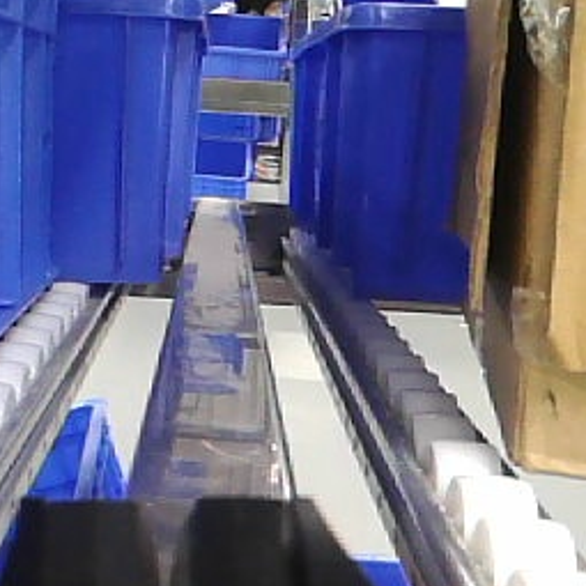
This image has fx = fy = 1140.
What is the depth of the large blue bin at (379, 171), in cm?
67.5
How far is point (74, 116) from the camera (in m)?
0.652
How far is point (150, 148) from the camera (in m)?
0.652
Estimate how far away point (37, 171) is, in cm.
61.3
